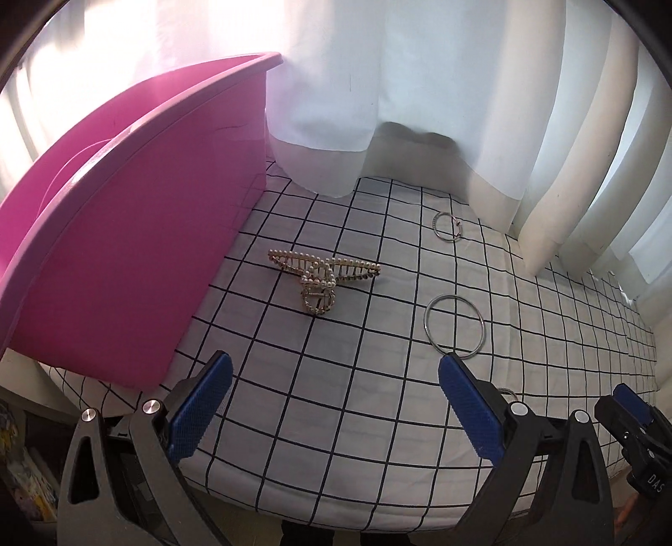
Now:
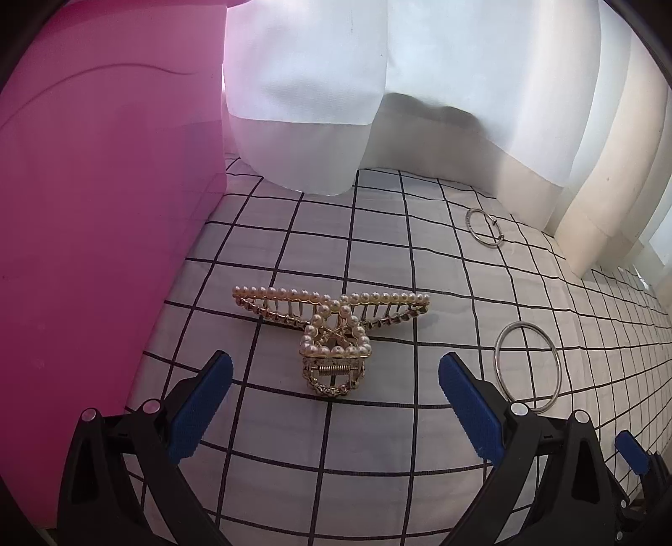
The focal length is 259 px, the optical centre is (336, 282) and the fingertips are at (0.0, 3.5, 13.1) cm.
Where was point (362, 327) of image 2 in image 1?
[335, 276]
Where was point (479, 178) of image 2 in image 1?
[456, 188]
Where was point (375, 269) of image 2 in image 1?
[354, 247]
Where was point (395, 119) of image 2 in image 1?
[389, 141]
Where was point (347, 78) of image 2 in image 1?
[349, 119]
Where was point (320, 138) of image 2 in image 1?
[330, 160]
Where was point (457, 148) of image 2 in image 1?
[438, 165]
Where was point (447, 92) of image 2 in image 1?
[431, 122]
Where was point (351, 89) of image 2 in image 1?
[352, 127]
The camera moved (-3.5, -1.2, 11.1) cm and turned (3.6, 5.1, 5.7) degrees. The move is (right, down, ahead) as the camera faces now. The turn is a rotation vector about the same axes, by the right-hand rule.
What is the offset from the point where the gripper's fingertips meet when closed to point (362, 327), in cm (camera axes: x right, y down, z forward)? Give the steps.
Match in image 1: (335, 276)
Lens distortion: small
Corrected for the turn = (335, 276) rotated by (-3.6, -5.1, -5.7) degrees = (312, 294)
Shift in x = 312 - 362 = -50 px
Pixels from centre = 312 - 336 = -24 px
Depth = (focal length * move right - pixels from centre * move ahead) / shift = (259 * (-3.5) - (-24) * 11.1) / (-50) = (-906.5 - (-266.4)) / (-50) = -640.1 / (-50) = 12.8 cm
Right of the camera = (x - centre x) * depth / focal length = (362 - 336) * 12.8 / 259 = 1.3 cm
Down from the camera = (y - centre y) * depth / focal length = (327 - 282) * 12.8 / 259 = 2.2 cm
Offset = (right, down, depth) - fingertips = (1.3, 2.2, 12.8) - (0.0, 3.5, 13.1) = (1.3, -1.3, -0.3) cm
If I closed now, would that point be between the fingertips? maybe
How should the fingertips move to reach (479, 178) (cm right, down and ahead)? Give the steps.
Match in image 1: (456, 188)
Lens distortion: too large to triangulate
Estimated depth ≈ 25.9 cm
Right of the camera ≈ 17.3 cm
Down from the camera ≈ -12.5 cm
Offset = (right, down, depth) - fingertips = (17.3, -12.5, 25.9) - (0.0, 3.5, 13.1) = (17.3, -16.0, 12.8) cm
If I closed now, would that point be between the fingertips? no
